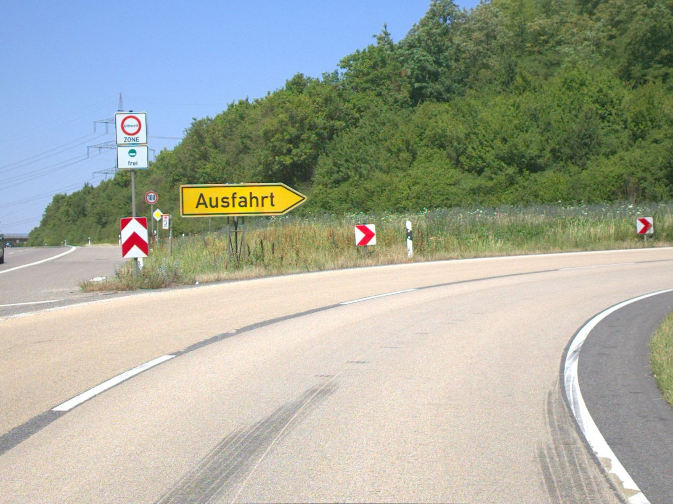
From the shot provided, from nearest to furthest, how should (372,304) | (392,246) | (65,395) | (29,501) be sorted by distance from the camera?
(29,501) → (65,395) → (372,304) → (392,246)

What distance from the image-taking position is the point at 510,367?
544 inches

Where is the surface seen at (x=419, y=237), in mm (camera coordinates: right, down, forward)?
(2460, -440, 42505)

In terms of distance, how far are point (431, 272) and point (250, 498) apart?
21.9 meters

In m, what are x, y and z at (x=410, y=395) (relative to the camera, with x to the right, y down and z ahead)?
(0.61, 1.17, 11.77)

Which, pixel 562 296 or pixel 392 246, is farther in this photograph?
pixel 392 246

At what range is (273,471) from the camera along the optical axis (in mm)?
8368

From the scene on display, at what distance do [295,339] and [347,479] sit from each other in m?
7.88

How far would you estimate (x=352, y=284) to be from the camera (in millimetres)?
25657

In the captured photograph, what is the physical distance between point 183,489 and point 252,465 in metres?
0.83

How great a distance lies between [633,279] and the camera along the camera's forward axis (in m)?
27.9

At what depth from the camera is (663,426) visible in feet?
34.2

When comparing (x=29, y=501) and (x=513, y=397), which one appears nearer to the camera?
(x=29, y=501)

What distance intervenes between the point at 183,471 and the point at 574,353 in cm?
772

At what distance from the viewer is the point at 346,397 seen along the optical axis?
1148cm

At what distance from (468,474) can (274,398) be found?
324 cm

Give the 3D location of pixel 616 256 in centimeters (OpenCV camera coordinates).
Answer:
(701, 12, 3615)

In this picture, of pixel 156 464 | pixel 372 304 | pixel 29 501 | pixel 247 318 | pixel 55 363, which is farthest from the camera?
pixel 372 304

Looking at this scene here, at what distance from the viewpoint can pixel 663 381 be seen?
13102 mm

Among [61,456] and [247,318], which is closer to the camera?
[61,456]

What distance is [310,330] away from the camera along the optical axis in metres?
17.0

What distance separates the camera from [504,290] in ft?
79.7

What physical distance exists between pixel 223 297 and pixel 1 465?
1424 centimetres
